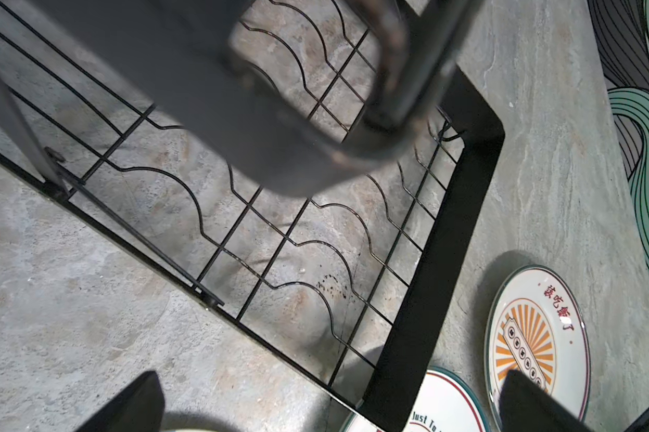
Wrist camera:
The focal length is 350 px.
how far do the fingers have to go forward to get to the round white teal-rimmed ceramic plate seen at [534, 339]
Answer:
approximately 0.234 m
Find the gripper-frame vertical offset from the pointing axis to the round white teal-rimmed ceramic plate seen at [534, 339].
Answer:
0.262 m down
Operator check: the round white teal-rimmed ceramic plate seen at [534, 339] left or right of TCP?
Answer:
right
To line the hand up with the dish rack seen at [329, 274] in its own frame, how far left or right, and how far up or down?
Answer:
0.001 m left, then 0.111 m down
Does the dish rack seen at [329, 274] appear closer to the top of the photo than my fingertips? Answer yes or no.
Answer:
yes
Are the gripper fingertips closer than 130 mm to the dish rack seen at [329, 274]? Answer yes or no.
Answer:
no
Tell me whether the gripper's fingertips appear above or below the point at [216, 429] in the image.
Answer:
above
